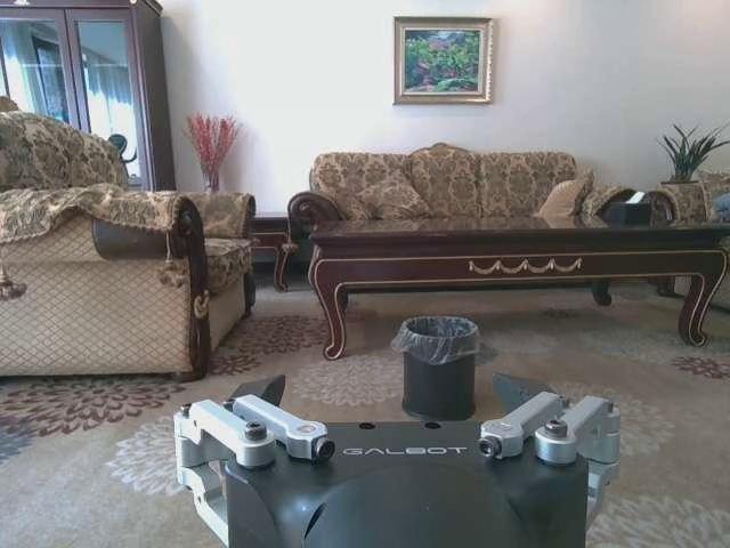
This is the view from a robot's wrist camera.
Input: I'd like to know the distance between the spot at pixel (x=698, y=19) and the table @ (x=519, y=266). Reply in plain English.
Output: From the spot at pixel (x=698, y=19) to the table @ (x=519, y=266) it is 341cm.
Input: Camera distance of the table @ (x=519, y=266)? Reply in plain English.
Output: The distance between the camera and the table @ (x=519, y=266) comes out to 177cm.
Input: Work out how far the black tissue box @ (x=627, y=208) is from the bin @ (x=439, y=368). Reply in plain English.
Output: Going straight from the black tissue box @ (x=627, y=208) to the bin @ (x=439, y=368) covers 128cm.
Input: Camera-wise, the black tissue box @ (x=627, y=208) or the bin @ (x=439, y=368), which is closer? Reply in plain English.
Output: Out of the black tissue box @ (x=627, y=208) and the bin @ (x=439, y=368), closest to the camera is the bin.
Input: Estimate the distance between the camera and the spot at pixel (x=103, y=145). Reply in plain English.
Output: The z-distance from the camera to the spot at pixel (x=103, y=145) is 214cm.
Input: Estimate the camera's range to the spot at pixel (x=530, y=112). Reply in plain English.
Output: The camera sees the spot at pixel (x=530, y=112) at a depth of 366cm.
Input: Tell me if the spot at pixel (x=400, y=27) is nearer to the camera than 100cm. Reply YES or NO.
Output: NO
